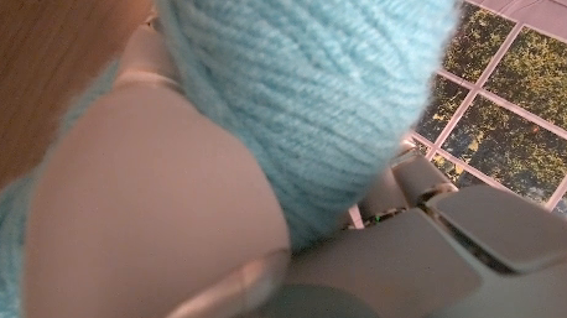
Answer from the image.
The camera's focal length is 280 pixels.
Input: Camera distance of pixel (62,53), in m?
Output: Approximately 0.218 m.
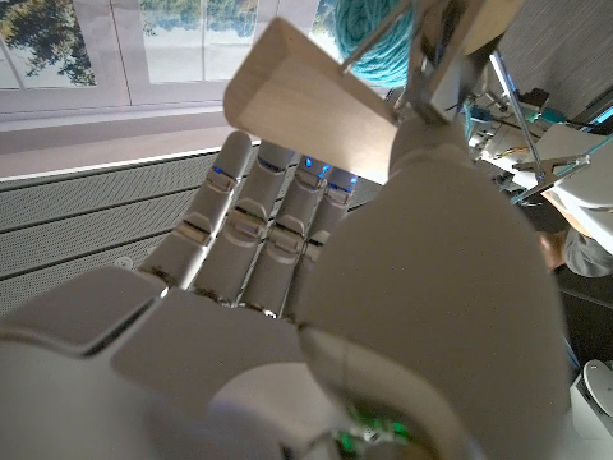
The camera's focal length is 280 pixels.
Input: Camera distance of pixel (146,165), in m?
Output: Approximately 1.516 m.
